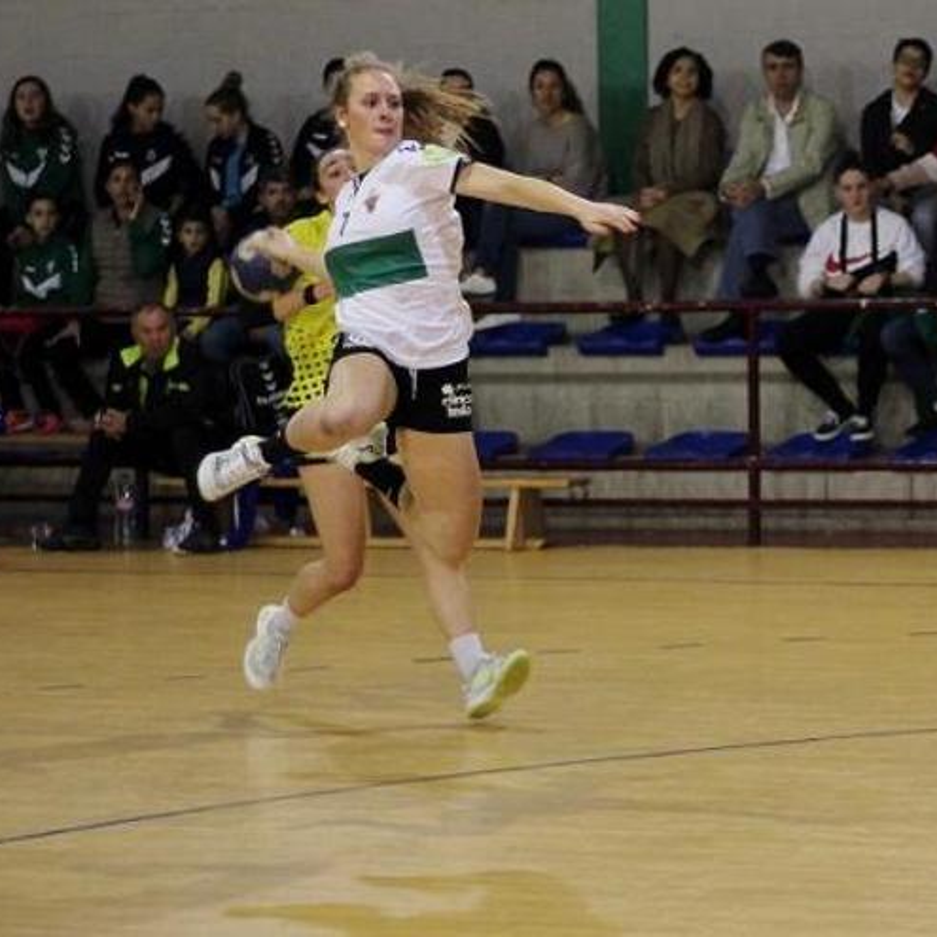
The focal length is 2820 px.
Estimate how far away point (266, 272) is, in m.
12.219
